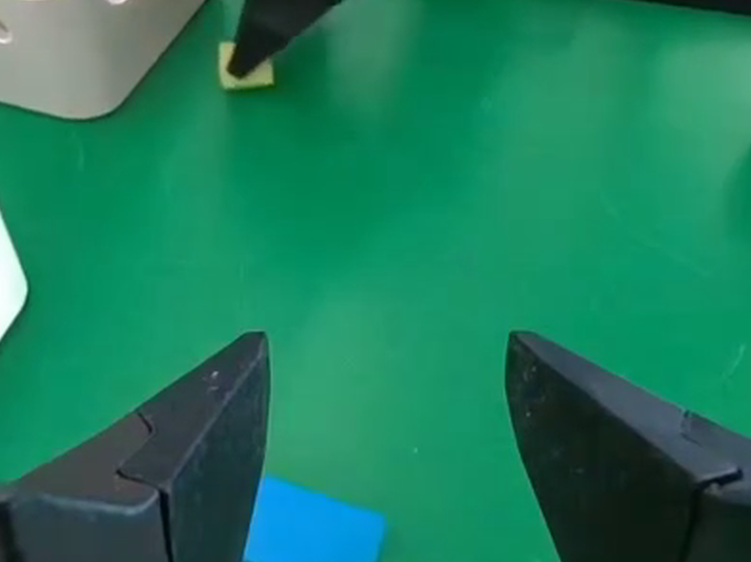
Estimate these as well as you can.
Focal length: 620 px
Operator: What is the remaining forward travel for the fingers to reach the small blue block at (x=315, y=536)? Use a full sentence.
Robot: The remaining forward travel before the fingers are even with the small blue block at (x=315, y=536) is 2.8 inches.
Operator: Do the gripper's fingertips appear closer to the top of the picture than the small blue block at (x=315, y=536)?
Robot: Yes.
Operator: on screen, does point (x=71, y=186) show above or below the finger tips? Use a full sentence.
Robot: In the picture, point (x=71, y=186) is above the finger tips.
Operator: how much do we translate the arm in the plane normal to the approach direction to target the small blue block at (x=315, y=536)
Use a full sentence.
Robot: The planar move that aligns the end effector with the small blue block at (x=315, y=536) is 0.6 inches to the left and 4.1 inches down.
